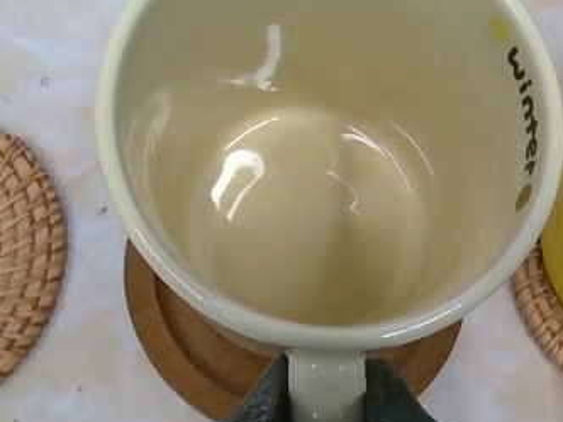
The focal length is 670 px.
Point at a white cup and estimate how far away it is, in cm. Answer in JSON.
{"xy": [331, 109], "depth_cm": 15.7}
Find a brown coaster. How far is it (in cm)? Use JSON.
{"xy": [207, 368], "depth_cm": 19.8}
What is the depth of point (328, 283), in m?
0.160
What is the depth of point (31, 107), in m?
0.221
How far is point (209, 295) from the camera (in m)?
0.108
